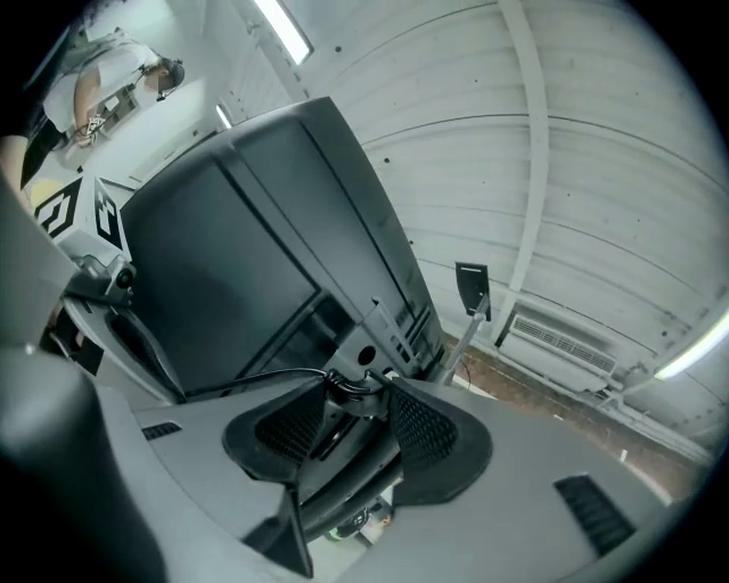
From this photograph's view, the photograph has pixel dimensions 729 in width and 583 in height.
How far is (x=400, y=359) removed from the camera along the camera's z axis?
0.906ft

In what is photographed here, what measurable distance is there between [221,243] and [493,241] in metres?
1.801

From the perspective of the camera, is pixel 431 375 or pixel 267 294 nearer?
pixel 267 294

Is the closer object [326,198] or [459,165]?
[326,198]

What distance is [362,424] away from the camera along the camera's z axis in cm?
33.1

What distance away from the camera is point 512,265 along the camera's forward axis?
1305mm

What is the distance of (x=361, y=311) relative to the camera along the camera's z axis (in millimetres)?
325

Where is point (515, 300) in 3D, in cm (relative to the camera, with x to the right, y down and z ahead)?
(143.8, 7.2, 132.5)

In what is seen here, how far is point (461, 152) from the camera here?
3.159 ft

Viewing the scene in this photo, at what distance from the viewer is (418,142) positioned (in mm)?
1117

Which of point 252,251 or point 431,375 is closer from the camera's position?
point 252,251

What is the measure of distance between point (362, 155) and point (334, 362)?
380 mm

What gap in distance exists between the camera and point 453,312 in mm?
2435

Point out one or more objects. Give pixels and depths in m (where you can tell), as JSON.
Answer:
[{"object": "black cable", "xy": [251, 379]}, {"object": "screen", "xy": [227, 273], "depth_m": 0.185}]

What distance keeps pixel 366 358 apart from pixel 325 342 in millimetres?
85

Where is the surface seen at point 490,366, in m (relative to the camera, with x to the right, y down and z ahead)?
(1.655, 0.960, 1.858)

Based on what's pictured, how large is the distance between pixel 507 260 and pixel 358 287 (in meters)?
1.689

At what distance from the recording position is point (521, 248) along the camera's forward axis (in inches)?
40.00
